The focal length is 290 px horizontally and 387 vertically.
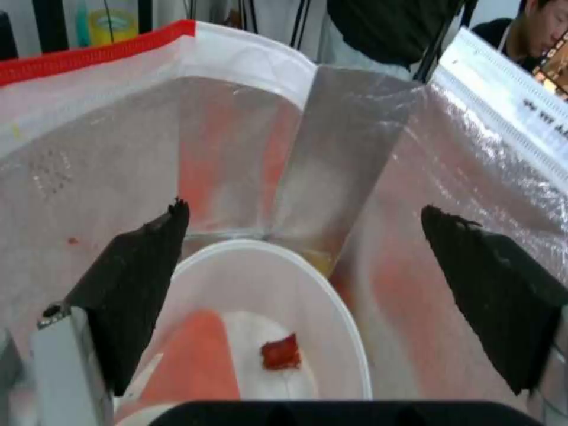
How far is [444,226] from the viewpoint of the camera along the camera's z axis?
107 millimetres

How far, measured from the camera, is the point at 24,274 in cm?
14.6

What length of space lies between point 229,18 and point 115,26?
1895 mm

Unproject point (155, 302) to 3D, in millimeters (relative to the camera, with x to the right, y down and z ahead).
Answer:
(-42, 21, 92)

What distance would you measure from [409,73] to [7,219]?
95.8 centimetres

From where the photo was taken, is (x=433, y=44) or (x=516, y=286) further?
(x=433, y=44)

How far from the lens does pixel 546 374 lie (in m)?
0.070

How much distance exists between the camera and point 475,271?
9.1 centimetres

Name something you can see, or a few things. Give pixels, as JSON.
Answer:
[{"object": "large white round bowl", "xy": [332, 313]}, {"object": "red drink cup", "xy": [189, 360]}]

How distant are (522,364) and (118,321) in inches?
4.20

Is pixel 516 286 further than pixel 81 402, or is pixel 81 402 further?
pixel 516 286

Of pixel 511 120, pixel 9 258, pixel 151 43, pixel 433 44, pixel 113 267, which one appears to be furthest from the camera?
pixel 433 44

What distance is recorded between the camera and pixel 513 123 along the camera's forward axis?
0.199 meters

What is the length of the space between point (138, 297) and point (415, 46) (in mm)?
927

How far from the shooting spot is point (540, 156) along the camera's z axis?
0.190 meters

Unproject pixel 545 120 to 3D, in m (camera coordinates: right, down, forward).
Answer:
(0.173, -0.047, 0.188)

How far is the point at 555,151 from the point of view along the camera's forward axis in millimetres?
184

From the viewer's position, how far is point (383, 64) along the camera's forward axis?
868mm
